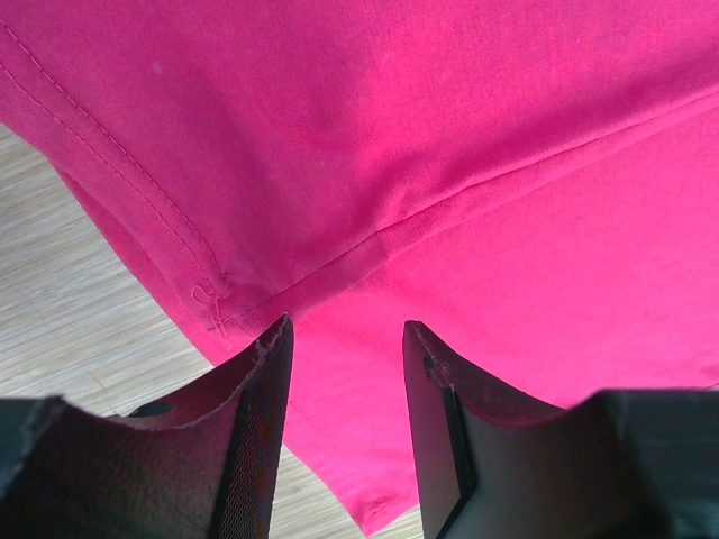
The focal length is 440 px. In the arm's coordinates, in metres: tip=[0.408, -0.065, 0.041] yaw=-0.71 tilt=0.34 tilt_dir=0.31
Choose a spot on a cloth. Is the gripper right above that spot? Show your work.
Cloth: at (488, 171)
Where the gripper would land: (339, 283)
Error right in the image: about 0.054 m
Error up in the image: about 0.041 m
Image right, in the arm's axes = (cos(yaw), sin(yaw)) = (cos(-0.71), sin(-0.71)) = (0.758, -0.652)
Image up, in the arm's axes = (-sin(yaw), cos(yaw)) = (0.652, 0.758)
Move = error right * image right + error up * image up = 0.054 * (0.758, -0.652) + 0.041 * (0.652, 0.758) = (0.068, -0.004) m
New position = tip + move = (0.408, -0.065) + (0.068, -0.004) = (0.476, -0.069) m
Distance to move = sqrt(0.068^2 + (-0.004)^2) = 0.068 m
Lined up (within 0.02 m)? 0.068 >= 0.02, so no
